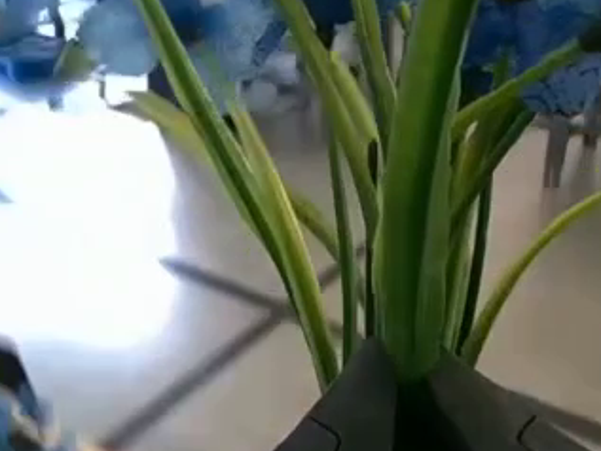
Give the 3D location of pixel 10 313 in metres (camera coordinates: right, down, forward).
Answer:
(-1.057, 0.328, 2.352)

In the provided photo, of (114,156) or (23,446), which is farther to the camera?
(114,156)

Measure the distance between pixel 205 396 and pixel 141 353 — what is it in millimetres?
341

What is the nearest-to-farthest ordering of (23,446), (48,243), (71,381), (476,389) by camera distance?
(476,389) → (23,446) → (71,381) → (48,243)

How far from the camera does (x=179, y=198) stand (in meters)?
3.182

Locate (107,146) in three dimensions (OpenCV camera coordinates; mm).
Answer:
(-1171, -472, 3958)

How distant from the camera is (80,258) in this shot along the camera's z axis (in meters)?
2.688

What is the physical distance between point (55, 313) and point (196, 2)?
238.0 centimetres

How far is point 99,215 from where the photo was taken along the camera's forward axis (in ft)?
10.086

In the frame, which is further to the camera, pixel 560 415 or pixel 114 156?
pixel 114 156

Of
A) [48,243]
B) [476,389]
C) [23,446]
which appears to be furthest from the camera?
[48,243]

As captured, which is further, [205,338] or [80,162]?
[80,162]

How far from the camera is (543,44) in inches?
4.72

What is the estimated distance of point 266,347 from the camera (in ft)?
6.637

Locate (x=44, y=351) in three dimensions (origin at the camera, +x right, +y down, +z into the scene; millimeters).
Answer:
(-846, 423, 2115)

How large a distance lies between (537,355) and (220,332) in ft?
3.401

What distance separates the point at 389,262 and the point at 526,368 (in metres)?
1.806

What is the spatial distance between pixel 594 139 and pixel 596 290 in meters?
1.608

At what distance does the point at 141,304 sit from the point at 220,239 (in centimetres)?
53.1

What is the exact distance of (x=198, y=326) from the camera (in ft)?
7.118

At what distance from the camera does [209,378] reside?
6.296 ft

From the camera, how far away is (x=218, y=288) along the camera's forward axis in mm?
2380

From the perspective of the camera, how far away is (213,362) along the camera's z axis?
197.7cm
